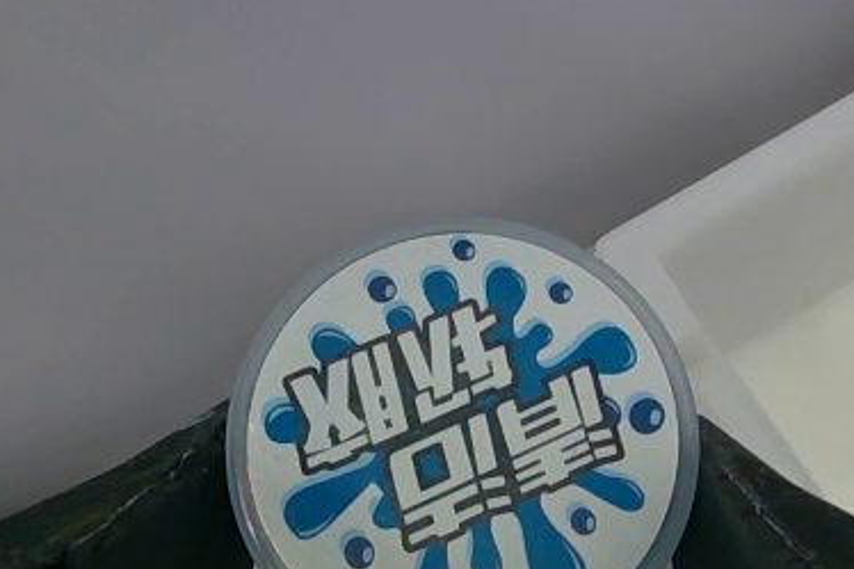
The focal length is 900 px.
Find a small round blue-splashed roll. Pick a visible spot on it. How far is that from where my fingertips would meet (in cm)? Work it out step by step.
Where the fingertips would meet: pixel (466, 431), depth ≈ 14.9 cm
Small round blue-splashed roll: pixel (464, 435), depth ≈ 11.1 cm
Ahead = object depth - fingertip depth = 11.1 - 14.9 = -3.8 cm
Right of the fingertips ≈ 0.1 cm
Down from the fingertips ≈ -0.4 cm
Distance = sqrt(ahead^2 + right^2 + down^2) = sqrt((-3.8)^2 + 0.1^2 + (-0.4)^2) = 3.8 cm
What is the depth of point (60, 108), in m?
0.21
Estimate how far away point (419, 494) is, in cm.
10.9
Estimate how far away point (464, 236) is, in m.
0.12
